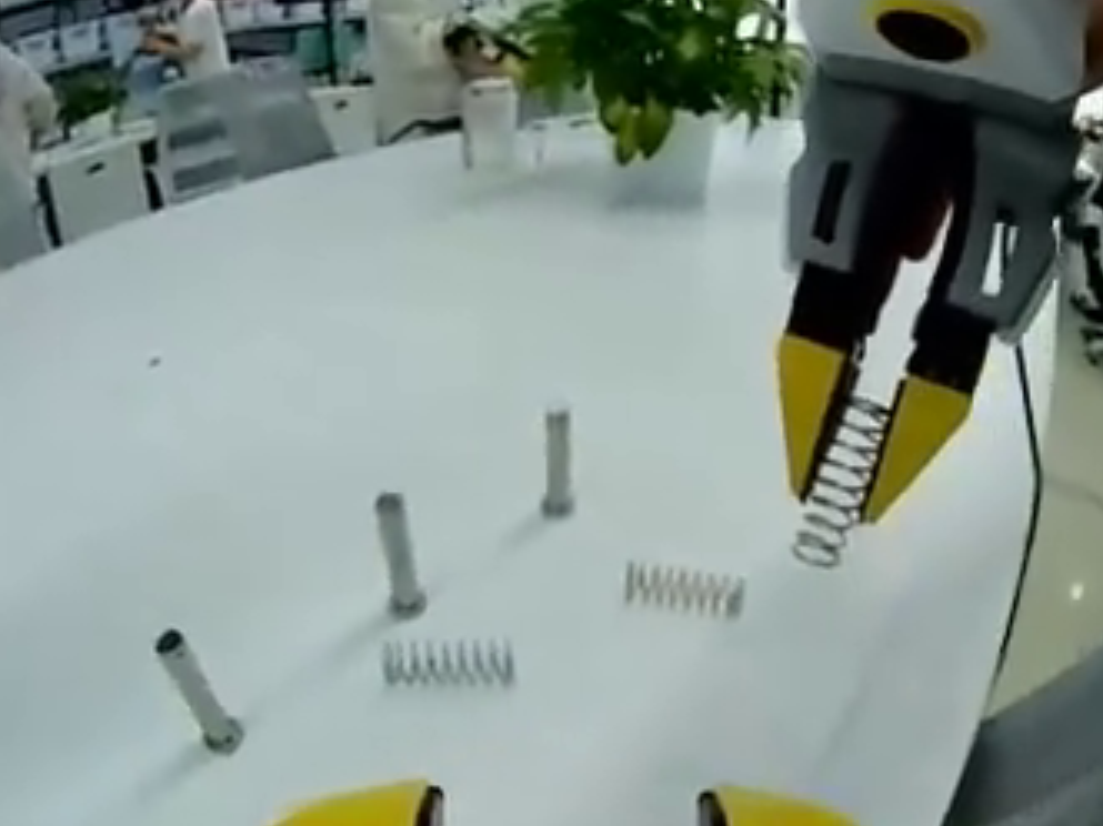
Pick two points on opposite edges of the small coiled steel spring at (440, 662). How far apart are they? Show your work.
Actual size ~ 5.3 cm
Opposite edges: (384, 662), (514, 662)
Size in the image = 514 - 384 = 130 px
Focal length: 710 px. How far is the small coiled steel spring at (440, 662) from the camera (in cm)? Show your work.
Depth = focal length * actual size / size in the image = 710 * 5.3 / 130 = 28.9 cm
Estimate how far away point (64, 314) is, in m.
0.591
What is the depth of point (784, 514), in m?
0.356
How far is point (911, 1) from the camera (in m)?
0.116
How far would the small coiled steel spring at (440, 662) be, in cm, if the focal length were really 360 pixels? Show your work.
Depth = focal length * actual size / size in the image = 360 * 5.3 / 130 = 14.7 cm
